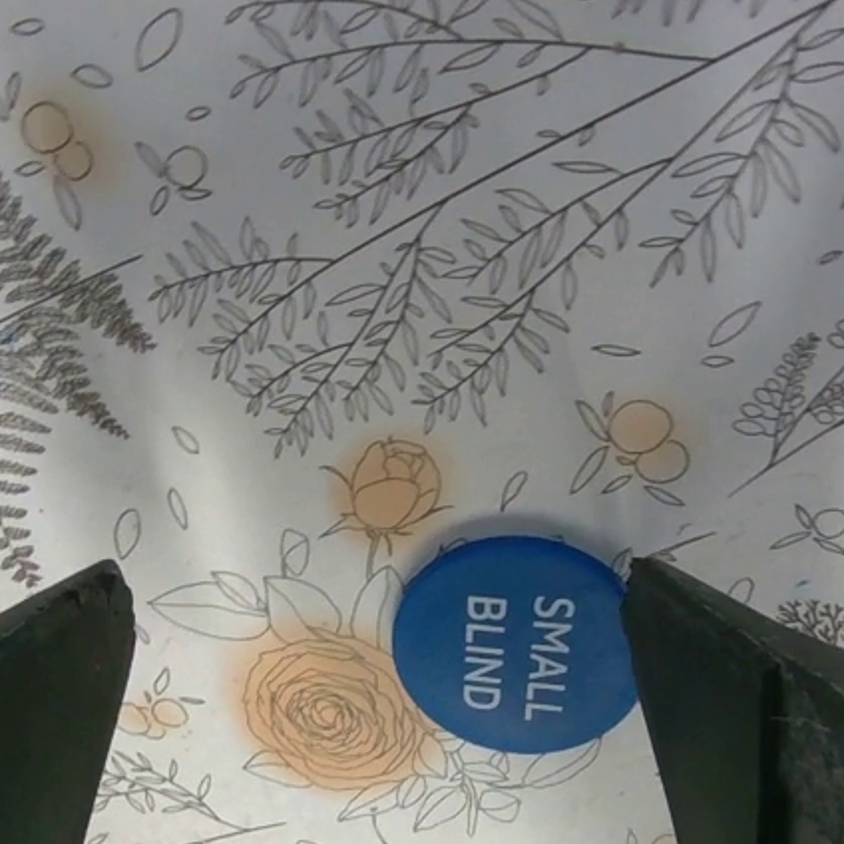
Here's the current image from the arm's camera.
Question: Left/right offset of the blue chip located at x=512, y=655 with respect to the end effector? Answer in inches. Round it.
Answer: right by 1 inch

